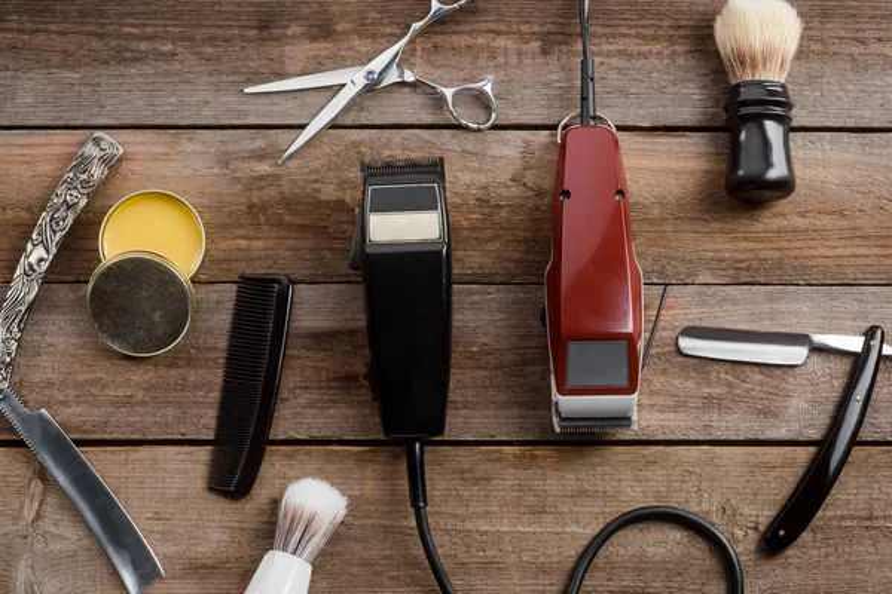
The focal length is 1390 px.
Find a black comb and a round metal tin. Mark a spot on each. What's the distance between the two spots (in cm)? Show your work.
Black comb: at (250, 382), depth: about 84.1 cm
Round metal tin: at (140, 303), depth: about 82.8 cm
Offset in the image plane: about 8.0 cm
Depth offset = 84.1 - 82.8 = 1.3 cm
Straight-line distance = sqrt(offset in the image plane^2 + depth offset^2) = sqrt(8.0^2 + 1.3^2) = 8.1 cm
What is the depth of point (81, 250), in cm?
85.8
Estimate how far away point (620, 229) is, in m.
0.790
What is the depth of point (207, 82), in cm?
86.3
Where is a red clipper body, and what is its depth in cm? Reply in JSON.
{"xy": [593, 287], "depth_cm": 78.6}
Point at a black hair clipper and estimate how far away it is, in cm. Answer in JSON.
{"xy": [405, 291], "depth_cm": 78.3}
